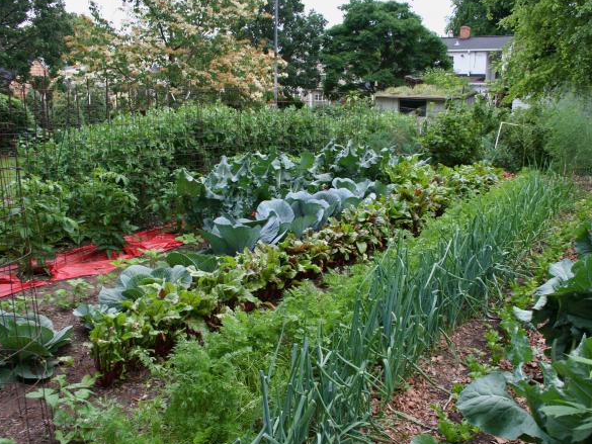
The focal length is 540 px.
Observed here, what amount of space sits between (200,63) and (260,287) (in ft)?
40.9

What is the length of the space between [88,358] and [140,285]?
0.54 meters

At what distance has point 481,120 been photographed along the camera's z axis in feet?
38.1

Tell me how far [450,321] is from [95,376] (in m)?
2.01

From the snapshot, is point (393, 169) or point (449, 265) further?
point (393, 169)

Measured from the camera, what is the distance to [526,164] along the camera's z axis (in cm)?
1154

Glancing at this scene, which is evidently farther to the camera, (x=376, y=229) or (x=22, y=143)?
(x=22, y=143)

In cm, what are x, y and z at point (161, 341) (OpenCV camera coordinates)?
(-79, 70, 320)

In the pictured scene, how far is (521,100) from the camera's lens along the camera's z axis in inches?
702

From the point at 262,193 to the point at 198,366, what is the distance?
3946 mm

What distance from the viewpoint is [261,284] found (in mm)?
3788

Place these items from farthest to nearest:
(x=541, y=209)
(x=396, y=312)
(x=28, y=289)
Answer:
(x=541, y=209)
(x=28, y=289)
(x=396, y=312)

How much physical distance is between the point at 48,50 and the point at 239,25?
1462 cm

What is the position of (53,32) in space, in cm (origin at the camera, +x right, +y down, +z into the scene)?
(-1172, -915, 2647)

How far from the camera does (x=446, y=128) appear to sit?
33.1 ft

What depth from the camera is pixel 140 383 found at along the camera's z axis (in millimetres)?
2964

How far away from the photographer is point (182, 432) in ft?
6.70

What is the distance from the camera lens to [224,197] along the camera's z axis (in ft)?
18.4

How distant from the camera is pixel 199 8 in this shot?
1483cm

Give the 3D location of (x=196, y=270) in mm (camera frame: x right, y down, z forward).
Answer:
(-703, 345, 3855)

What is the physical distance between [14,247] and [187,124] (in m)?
2.96

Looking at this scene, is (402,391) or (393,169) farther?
(393,169)

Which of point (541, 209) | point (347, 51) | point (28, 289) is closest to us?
point (28, 289)
